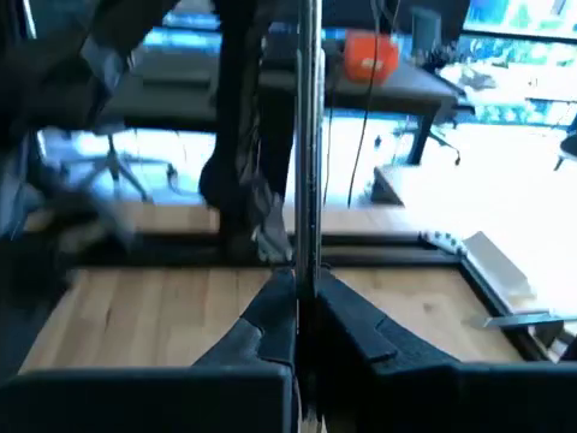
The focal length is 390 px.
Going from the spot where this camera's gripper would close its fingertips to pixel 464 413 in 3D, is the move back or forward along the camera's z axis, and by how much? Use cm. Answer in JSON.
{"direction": "back", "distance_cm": 7.3}

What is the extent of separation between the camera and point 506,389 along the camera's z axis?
36mm

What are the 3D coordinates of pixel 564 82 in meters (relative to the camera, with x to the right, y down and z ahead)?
(1.449, -0.706, 2.120)

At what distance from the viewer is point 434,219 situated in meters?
0.755

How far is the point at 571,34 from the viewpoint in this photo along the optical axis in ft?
10.073

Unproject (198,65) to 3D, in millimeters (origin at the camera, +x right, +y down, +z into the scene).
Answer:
(-261, -438, 1115)

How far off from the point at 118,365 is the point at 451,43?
10.797 feet

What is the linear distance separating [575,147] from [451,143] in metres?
1.196

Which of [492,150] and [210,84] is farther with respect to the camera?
[492,150]

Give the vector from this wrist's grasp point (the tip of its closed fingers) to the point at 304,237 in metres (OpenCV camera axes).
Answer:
(0.000, -0.014, -0.018)

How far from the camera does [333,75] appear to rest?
2.820ft

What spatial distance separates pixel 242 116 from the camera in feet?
1.508

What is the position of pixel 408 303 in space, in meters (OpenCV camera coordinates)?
(0.173, 0.127, 0.576)

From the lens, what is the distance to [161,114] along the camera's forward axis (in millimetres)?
822

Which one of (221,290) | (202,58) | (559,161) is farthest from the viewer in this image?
(559,161)

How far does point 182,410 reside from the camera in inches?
1.37

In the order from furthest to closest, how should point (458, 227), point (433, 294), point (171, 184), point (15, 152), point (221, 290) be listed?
point (171, 184) → point (458, 227) → point (433, 294) → point (221, 290) → point (15, 152)

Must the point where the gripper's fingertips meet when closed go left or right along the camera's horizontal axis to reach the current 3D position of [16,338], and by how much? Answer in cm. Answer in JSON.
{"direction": "left", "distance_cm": 14.3}

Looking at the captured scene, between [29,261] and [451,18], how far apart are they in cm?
334.6

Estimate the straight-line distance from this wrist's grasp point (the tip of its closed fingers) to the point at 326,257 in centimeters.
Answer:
51.9

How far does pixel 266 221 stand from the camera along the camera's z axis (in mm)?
639

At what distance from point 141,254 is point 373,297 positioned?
34.9 centimetres

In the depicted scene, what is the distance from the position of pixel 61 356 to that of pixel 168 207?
0.331 meters

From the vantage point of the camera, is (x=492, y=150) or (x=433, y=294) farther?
(x=492, y=150)

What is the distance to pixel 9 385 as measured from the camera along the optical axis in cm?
3.3

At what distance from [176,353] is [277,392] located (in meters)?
0.467

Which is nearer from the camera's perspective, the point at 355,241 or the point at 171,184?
the point at 355,241
